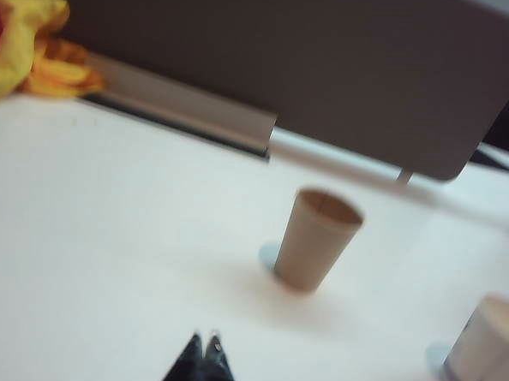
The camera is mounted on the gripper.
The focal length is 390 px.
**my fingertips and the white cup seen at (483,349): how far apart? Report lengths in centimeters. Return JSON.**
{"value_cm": 34.5}

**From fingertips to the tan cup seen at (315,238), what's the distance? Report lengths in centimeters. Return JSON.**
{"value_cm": 29.0}

